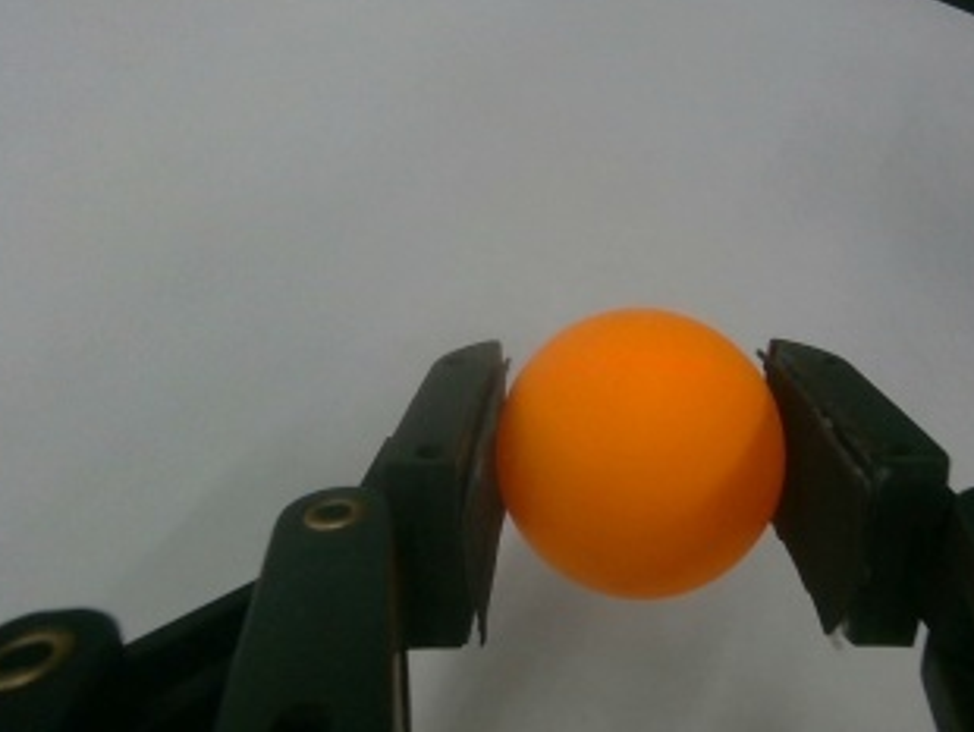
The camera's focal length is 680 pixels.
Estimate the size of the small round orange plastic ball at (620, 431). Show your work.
True span ≈ 3.2 cm
Edge pixels: (540, 351), (742, 554)
Span in pixels = √((742 − 540)² + (554 − 351)²) = 286 px
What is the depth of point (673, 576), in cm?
7.6
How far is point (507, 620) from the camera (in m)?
0.133
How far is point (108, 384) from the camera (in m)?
0.147
